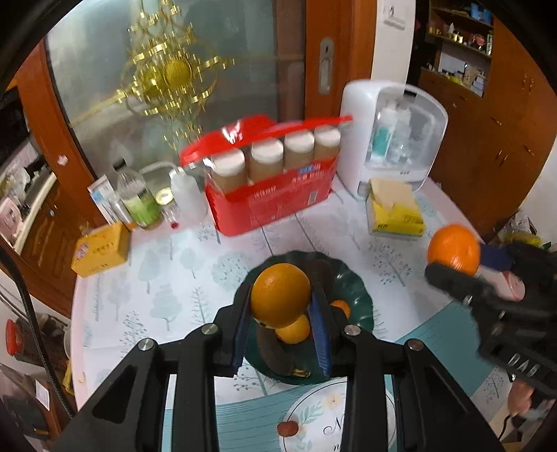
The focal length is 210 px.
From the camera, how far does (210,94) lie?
39.4cm

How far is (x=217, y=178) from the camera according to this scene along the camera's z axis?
0.32 metres

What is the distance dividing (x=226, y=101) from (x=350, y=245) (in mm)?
438

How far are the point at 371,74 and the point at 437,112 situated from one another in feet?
0.67

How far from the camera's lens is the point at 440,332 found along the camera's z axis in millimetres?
303

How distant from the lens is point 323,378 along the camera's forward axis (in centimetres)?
26.7

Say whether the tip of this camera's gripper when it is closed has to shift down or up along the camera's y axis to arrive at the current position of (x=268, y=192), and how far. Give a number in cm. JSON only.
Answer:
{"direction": "up", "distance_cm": 11.3}

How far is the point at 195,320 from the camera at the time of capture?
349 millimetres

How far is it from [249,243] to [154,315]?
9.87 inches

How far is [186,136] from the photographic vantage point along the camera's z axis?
0.46 metres

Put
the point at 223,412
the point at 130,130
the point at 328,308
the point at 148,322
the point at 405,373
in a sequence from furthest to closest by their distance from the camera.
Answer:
the point at 130,130
the point at 148,322
the point at 223,412
the point at 328,308
the point at 405,373

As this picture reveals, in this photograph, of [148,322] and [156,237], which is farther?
[156,237]

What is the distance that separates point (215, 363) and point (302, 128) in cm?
36.7

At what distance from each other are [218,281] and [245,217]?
0.14 m

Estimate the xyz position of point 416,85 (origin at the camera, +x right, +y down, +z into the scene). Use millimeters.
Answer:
(1346, -1459, 1347)

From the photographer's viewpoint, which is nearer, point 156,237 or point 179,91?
point 179,91

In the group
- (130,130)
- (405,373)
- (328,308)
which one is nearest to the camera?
(405,373)

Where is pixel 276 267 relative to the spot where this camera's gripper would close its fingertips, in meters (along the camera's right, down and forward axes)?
(0.000, -0.018, -0.020)

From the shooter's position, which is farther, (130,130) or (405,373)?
(130,130)

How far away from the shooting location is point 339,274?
379 mm

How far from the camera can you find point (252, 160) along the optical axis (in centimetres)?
33.5

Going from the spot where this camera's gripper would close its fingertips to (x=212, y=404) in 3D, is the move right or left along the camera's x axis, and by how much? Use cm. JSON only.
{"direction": "left", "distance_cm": 1.9}

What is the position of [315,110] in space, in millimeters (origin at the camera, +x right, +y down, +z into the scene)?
(103, -334, 494)

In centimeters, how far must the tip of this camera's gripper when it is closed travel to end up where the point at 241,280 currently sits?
28.1

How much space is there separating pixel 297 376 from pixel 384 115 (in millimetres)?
582

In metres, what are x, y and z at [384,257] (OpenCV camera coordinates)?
(0.228, 0.046, 0.416)

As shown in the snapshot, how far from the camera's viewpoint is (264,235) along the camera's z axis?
0.46 meters
